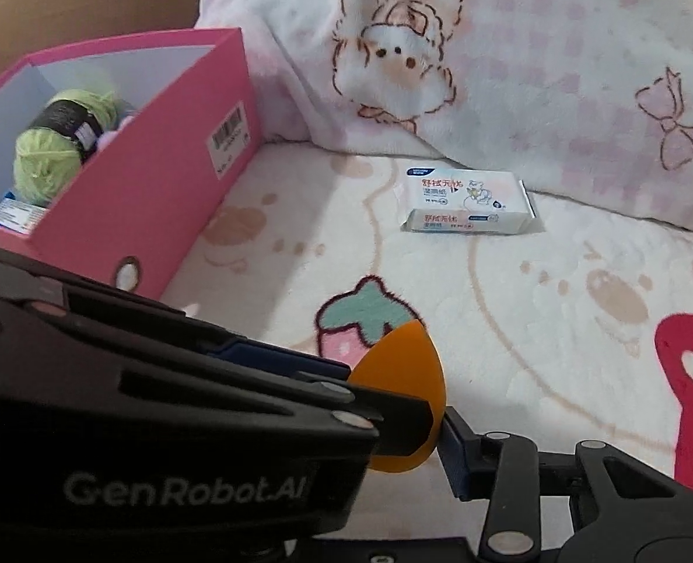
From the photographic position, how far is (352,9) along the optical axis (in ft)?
0.867

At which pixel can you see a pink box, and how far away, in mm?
[108,195], 194 mm

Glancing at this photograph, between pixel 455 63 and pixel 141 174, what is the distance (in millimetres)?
214

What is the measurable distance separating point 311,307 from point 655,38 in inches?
12.24

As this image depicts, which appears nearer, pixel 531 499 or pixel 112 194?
pixel 531 499

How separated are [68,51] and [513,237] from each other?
422 millimetres

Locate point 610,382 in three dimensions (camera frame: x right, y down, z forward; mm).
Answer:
(145, 54, 203)

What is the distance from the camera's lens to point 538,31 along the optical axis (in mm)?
244

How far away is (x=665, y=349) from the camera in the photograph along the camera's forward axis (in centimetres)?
21.2

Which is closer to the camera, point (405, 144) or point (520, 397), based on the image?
point (520, 397)

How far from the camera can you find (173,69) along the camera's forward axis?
0.297m

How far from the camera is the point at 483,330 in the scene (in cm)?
22.9

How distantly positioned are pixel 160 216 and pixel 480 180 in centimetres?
20.3

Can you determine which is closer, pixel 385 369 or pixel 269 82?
pixel 385 369

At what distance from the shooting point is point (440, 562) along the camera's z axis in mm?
58

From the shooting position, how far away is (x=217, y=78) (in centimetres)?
25.0

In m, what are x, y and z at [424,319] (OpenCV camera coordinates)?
(0.043, 0.021, 0.236)

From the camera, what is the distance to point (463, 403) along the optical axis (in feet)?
0.673
